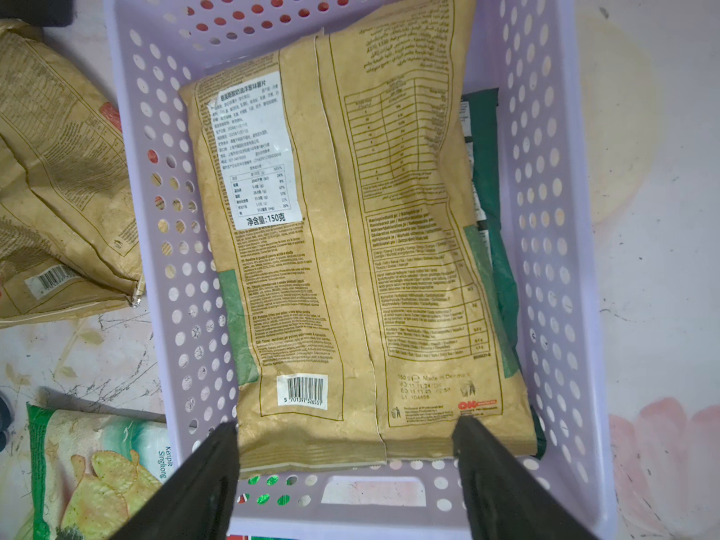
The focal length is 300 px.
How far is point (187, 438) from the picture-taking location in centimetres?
20.6

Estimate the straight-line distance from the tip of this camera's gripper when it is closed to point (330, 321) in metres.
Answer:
0.12

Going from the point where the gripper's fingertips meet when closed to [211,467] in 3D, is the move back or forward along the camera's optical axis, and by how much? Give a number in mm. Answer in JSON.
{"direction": "back", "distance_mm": 20}

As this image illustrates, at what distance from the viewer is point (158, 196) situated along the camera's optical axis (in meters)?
0.20

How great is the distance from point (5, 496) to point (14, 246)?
0.904ft

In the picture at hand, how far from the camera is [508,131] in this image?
0.21 m

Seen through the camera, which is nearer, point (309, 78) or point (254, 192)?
point (309, 78)

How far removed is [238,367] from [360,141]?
0.624 ft

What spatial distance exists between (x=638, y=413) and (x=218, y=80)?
0.38 meters

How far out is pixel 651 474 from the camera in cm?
23.7

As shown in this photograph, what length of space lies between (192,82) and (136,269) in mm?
163

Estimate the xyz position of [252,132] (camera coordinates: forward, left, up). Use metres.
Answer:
(0.208, 0.076, 0.090)

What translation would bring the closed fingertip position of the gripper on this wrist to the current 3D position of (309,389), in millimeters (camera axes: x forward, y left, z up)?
(138, 35, -37)

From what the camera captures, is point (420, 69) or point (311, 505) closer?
point (420, 69)

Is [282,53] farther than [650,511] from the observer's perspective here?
No

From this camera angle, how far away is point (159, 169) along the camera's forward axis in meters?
0.21

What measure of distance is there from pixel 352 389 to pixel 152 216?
179mm

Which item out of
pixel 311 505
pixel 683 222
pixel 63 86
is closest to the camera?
pixel 311 505

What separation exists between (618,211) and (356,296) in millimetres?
198

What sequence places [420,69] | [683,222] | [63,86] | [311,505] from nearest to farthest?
1. [420,69]
2. [311,505]
3. [683,222]
4. [63,86]

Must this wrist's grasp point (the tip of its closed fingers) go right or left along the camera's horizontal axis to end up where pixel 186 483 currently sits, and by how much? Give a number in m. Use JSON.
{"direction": "left", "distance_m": 0.035}

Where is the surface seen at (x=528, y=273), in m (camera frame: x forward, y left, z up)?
(0.207, -0.111, -0.002)

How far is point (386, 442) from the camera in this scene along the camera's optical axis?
223 millimetres

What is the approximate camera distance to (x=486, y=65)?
22.1 centimetres

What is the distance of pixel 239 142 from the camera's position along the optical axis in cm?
21.3

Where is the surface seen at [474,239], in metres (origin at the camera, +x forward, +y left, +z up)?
(0.192, -0.070, 0.018)

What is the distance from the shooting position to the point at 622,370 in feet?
0.77
